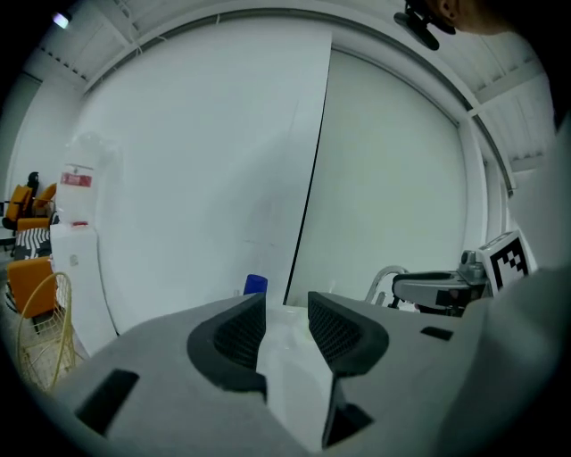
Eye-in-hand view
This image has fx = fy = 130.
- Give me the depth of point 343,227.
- 0.553 m
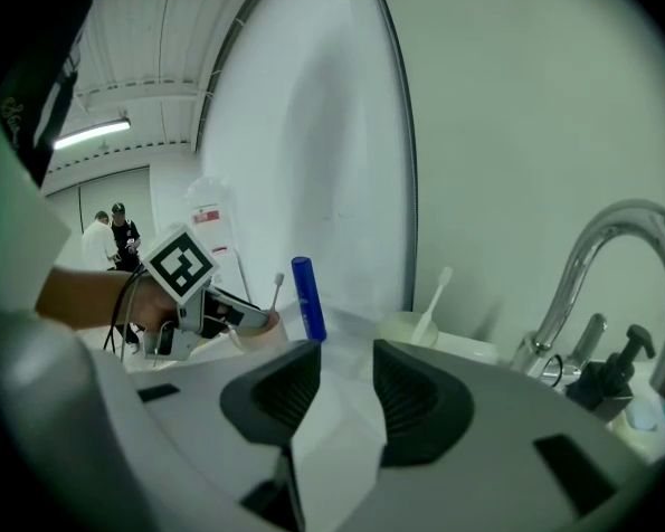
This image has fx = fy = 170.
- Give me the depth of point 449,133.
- 0.238 m
